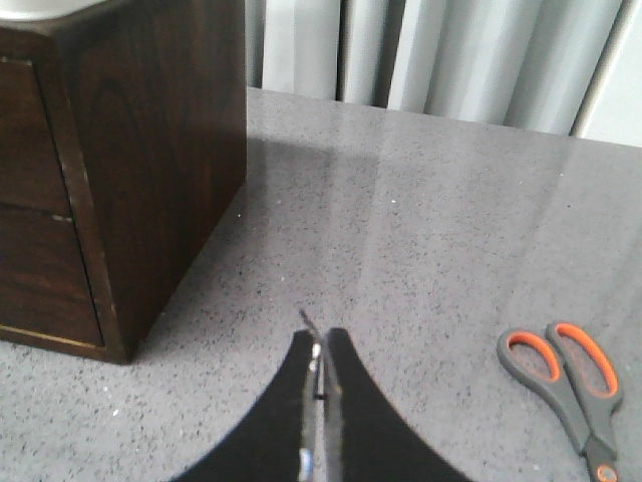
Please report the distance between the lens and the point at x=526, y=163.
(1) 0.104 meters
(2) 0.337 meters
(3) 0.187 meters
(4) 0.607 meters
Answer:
4
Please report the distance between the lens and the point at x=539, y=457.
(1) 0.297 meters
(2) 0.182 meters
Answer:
1
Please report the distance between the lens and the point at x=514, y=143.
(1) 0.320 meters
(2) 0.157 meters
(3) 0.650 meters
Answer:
3
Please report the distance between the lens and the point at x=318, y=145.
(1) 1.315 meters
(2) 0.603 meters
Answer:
2
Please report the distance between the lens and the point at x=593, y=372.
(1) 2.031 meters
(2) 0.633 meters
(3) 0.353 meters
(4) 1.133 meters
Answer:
3
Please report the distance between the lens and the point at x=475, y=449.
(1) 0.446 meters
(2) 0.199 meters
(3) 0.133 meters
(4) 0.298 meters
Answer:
4
